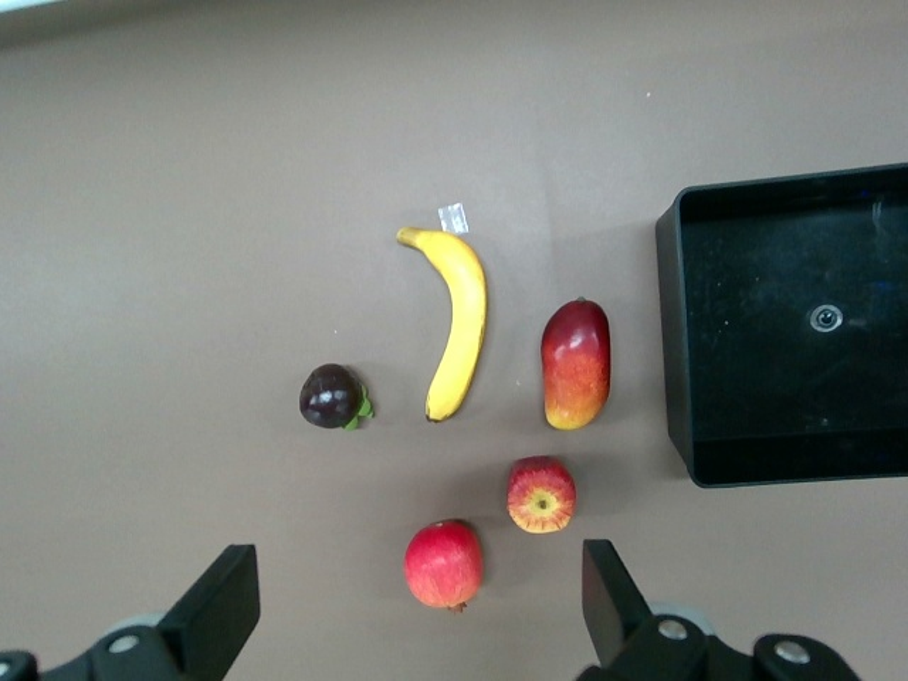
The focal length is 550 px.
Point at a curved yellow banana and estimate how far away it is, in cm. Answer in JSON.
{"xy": [449, 254], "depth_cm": 51.1}
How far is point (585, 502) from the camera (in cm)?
55.1
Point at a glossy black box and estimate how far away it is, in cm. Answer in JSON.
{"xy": [783, 270], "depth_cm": 51.1}
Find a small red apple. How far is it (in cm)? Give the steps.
Location: (541, 485)
Opposite edges: (508, 494), (575, 494)
Size in pixels = 575 - 508 = 67 px
Real size ≈ 6.1 cm
Distance = focal length × real size / size in pixels = 550 × 6.1 / 67 = 50.1 cm
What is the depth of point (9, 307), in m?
0.593
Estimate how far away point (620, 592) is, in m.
0.120
